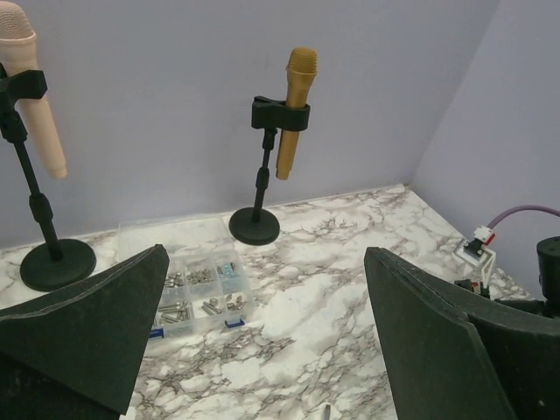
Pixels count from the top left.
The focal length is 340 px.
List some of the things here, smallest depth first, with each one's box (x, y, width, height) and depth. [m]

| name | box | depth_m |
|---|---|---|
| beige microphone | [0, 1, 67, 178] | 0.389 |
| gold microphone | [276, 47, 41, 133] | 0.522 |
| black microphone stand | [0, 65, 96, 226] | 0.564 |
| clear plastic organizer box | [118, 217, 138, 121] | 0.594 |
| black microphone stand | [229, 96, 82, 149] | 0.732 |

